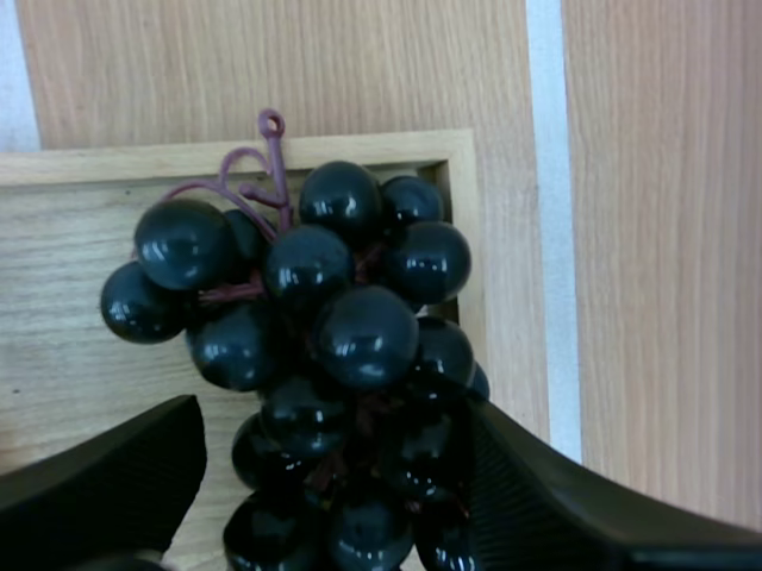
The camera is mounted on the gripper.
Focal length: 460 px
**Which one is deeper in the image, the tray at pixel (72,227) or the grape at pixel (323,322)?**
the tray

**Give me the width of the grape at pixel (323,322), please. Measure in centimetres.**
2.1 cm

